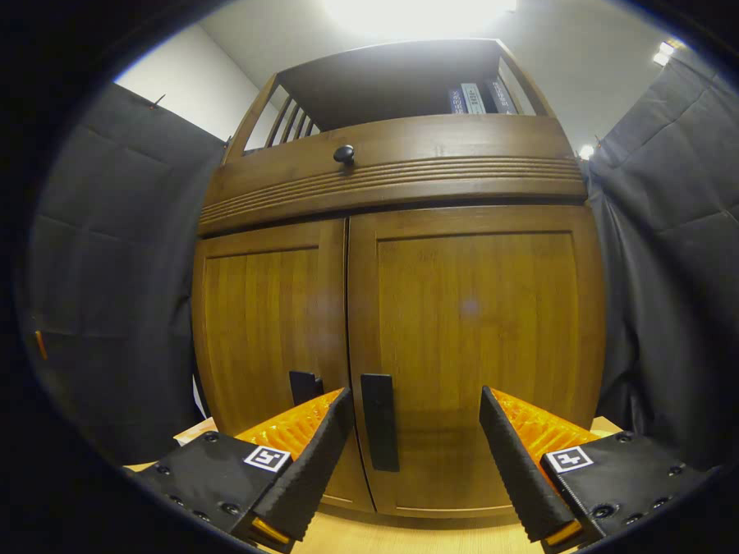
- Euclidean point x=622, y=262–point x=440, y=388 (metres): 1.055
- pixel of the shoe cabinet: x=392, y=324
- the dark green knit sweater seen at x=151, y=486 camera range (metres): Dark green knit sweater not found
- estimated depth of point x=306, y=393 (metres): 0.243
